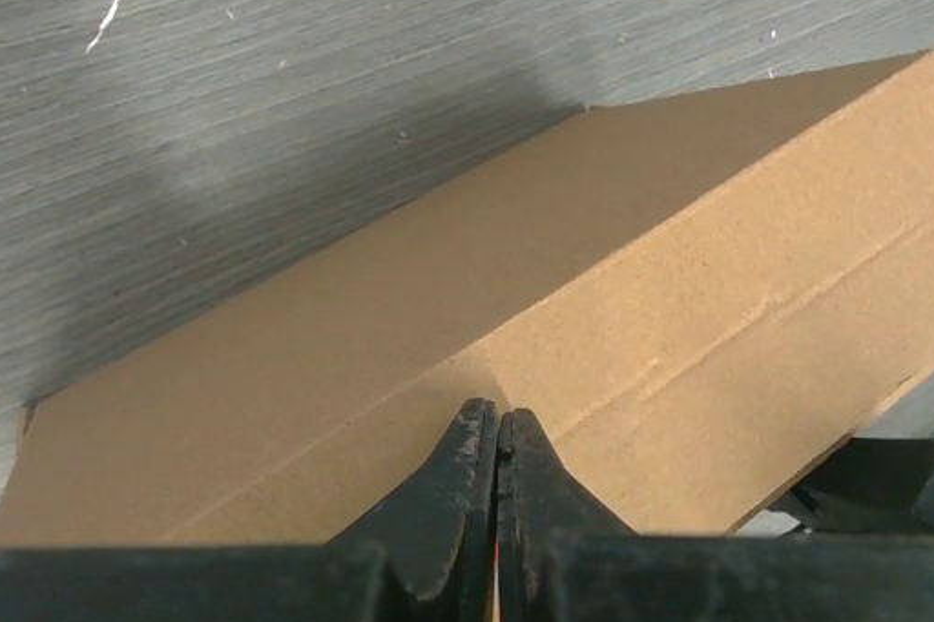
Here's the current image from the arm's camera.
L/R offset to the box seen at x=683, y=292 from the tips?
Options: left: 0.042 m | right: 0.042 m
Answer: right: 0.042 m
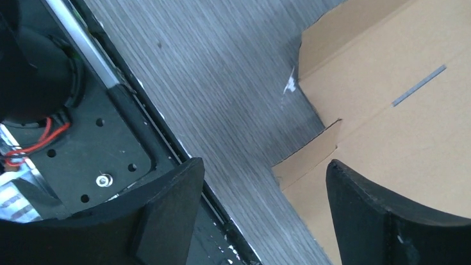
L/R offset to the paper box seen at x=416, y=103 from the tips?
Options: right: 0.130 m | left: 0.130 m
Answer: right: 0.130 m
